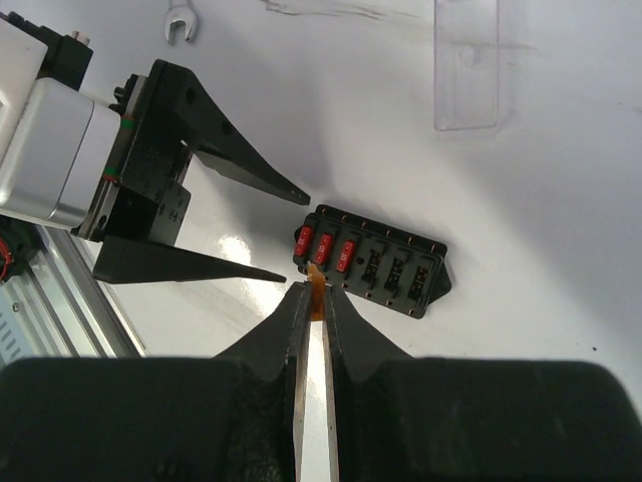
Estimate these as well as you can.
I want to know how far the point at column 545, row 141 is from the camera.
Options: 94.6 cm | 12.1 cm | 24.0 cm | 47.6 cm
24.0 cm
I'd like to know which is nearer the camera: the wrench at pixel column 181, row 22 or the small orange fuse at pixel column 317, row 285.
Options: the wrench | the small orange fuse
the small orange fuse
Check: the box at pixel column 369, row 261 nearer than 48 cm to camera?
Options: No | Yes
Yes
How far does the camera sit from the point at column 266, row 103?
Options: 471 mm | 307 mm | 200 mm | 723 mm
307 mm
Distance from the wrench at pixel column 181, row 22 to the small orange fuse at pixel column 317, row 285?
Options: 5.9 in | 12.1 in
12.1 in
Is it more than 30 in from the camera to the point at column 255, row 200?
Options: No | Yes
No
